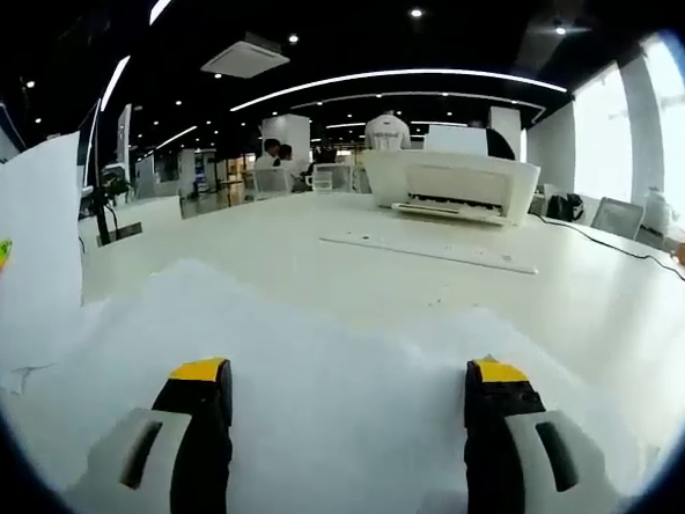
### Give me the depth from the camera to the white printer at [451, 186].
About 53.1 centimeters.

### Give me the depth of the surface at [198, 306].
About 17.8 centimeters.

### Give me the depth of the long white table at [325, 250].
About 30.7 centimeters.

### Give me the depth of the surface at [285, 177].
About 276.2 centimeters.

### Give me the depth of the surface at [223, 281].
About 22.2 centimeters.

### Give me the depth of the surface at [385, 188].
About 59.9 centimeters.

